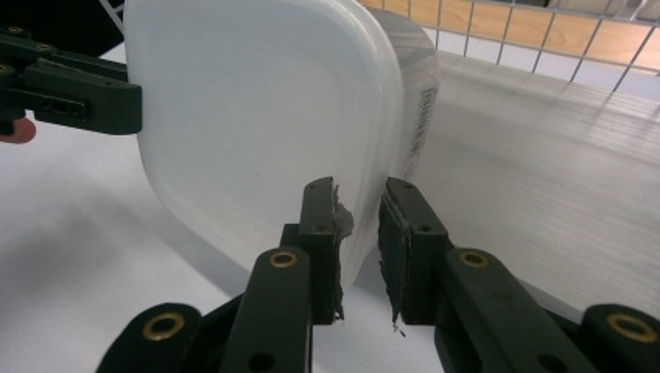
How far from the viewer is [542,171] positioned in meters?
0.192

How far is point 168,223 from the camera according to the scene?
244mm

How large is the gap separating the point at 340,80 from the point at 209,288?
164 millimetres

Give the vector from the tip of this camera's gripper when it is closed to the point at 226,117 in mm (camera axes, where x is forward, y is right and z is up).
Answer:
(27, -51, 35)

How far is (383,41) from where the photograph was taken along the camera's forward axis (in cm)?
9.2

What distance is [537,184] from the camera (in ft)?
0.617

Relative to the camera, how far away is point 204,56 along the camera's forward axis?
12.9 cm

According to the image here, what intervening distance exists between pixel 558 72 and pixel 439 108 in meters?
0.114

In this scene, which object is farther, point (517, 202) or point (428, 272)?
point (517, 202)

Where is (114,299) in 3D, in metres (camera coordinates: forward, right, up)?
(0.215, -0.138, -0.073)

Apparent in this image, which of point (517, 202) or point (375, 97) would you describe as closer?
point (375, 97)

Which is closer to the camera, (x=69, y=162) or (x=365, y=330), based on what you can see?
(x=365, y=330)

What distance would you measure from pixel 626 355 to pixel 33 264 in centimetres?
32.4

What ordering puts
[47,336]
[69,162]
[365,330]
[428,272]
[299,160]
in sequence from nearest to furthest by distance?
[428,272], [299,160], [365,330], [47,336], [69,162]

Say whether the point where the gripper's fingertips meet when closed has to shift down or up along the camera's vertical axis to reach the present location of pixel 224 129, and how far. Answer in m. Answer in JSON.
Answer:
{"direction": "up", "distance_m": 0.031}

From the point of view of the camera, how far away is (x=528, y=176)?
19.2cm

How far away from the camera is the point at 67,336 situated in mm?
206

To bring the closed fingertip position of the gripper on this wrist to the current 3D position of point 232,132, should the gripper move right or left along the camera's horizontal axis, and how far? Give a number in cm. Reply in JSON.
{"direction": "left", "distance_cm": 4.9}

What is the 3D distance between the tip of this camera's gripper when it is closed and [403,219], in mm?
33

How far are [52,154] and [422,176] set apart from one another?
1.114 ft

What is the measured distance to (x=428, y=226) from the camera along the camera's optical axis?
0.076 m

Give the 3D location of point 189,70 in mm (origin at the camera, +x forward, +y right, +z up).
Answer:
(136, -57, 47)

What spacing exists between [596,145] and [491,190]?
7.0 centimetres

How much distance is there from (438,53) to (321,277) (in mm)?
261

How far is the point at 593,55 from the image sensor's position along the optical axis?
27.4 cm

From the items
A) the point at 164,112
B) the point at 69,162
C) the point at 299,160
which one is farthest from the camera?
the point at 69,162

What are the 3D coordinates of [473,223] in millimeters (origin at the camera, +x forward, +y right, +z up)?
(181, 78, -20)
